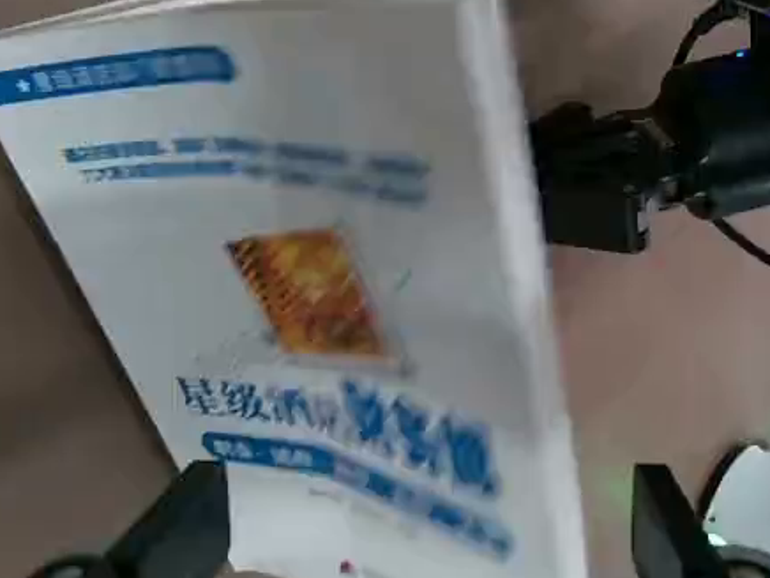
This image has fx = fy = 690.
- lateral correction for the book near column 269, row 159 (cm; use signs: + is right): -4.5
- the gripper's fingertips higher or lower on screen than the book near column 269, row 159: lower
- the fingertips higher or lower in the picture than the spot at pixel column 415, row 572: higher
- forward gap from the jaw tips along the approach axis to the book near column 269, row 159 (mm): 31
